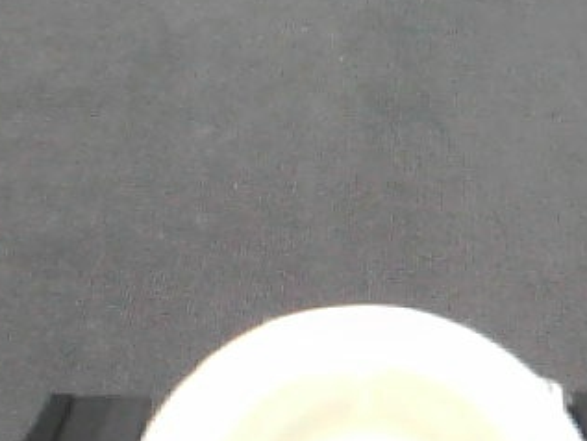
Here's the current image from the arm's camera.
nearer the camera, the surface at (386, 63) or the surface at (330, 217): The surface at (330, 217)
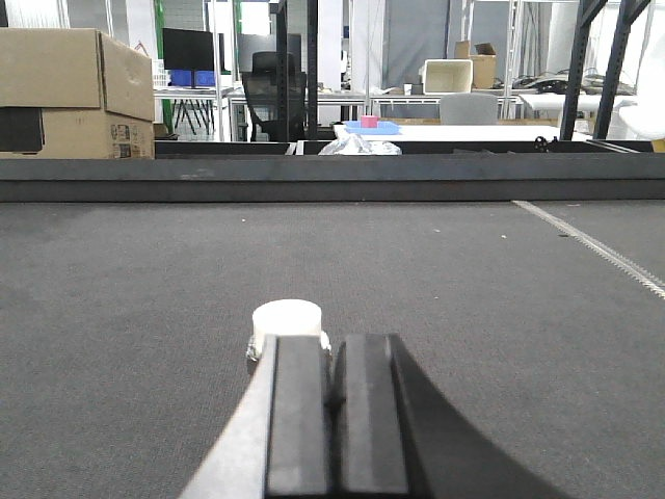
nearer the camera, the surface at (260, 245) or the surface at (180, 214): The surface at (260, 245)
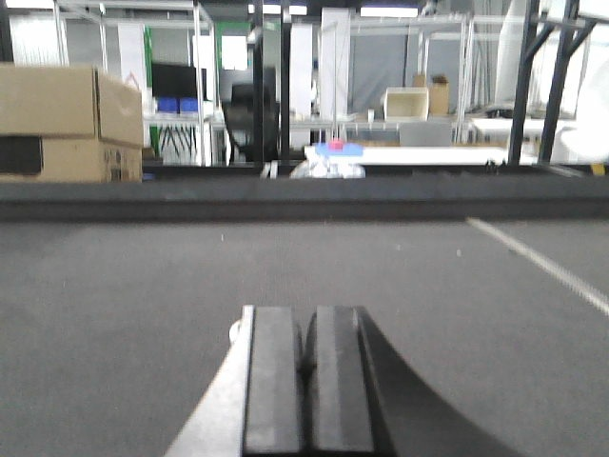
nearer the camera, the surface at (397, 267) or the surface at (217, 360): The surface at (217, 360)
